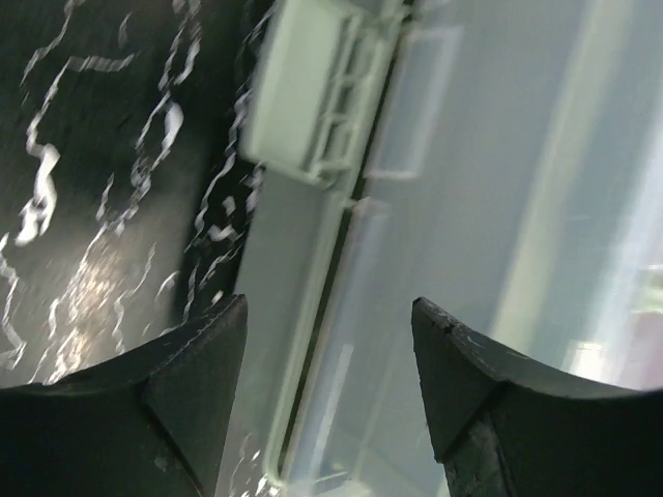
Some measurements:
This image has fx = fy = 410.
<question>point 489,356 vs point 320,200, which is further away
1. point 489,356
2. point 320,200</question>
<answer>2.</answer>
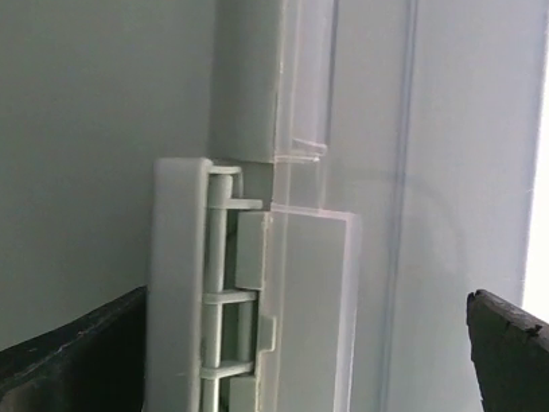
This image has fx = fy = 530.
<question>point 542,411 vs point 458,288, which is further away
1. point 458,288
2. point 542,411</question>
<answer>1.</answer>
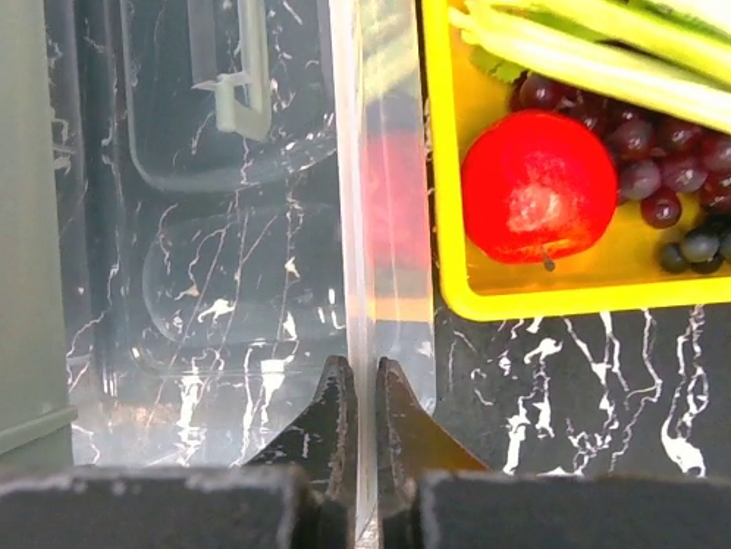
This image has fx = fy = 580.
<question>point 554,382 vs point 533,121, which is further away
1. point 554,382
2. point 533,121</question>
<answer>1.</answer>
